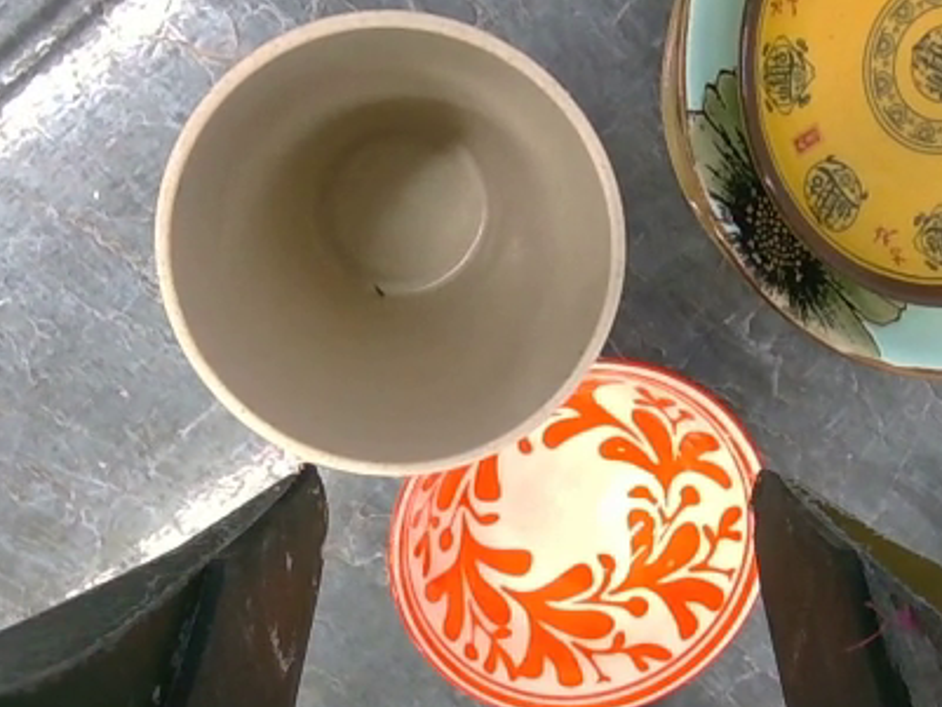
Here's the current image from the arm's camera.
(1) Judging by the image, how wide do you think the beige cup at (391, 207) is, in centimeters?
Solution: 9 cm
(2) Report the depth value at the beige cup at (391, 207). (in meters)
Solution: 0.29 m
